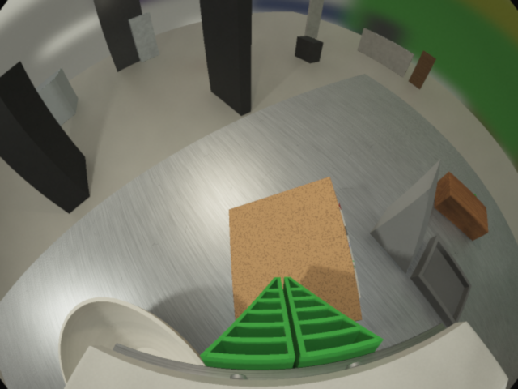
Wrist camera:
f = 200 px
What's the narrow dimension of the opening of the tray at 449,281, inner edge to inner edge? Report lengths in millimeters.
Approximately 47 mm.
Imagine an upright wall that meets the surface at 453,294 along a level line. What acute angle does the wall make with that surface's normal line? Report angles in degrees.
Approximately 0°.
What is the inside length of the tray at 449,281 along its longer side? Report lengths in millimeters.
Approximately 81 mm.
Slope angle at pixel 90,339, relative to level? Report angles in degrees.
Approximately 48°.
